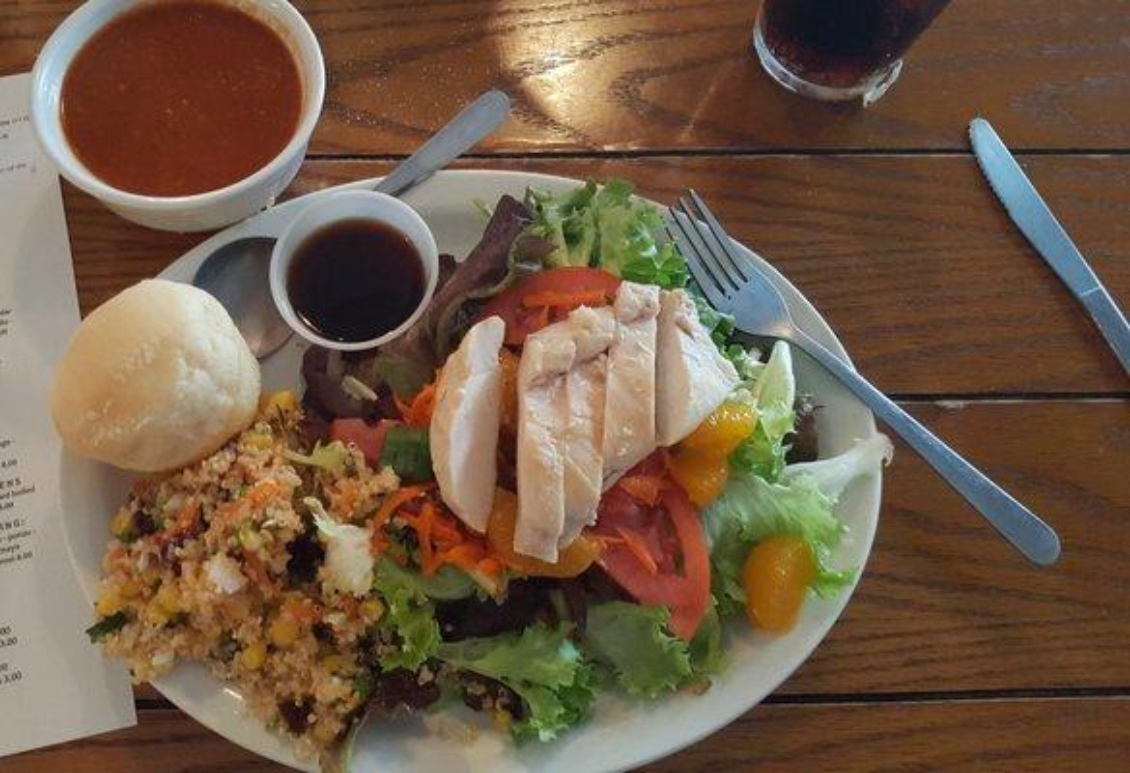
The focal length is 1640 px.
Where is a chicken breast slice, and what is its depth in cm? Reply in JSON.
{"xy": [541, 441], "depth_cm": 55.5}
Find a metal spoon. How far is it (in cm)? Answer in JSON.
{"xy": [255, 250], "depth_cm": 62.2}
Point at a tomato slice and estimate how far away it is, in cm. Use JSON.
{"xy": [665, 553], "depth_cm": 57.7}
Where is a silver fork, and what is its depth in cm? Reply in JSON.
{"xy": [777, 323], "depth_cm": 62.5}
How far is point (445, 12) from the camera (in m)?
0.696
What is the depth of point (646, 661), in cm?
56.9
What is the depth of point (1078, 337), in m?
0.669
